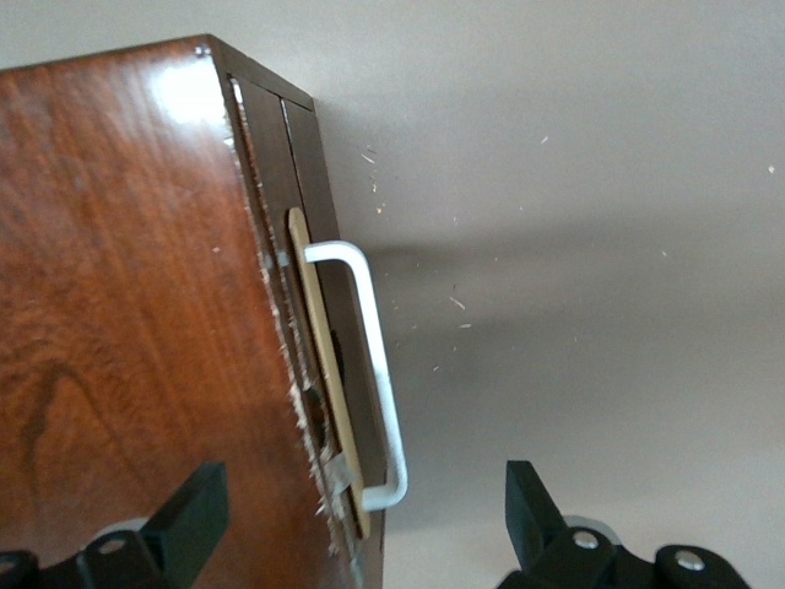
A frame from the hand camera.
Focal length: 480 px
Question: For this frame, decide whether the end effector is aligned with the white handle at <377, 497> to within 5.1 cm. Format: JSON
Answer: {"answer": false}

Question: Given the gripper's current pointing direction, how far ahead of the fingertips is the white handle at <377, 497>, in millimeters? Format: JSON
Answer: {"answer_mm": 115}

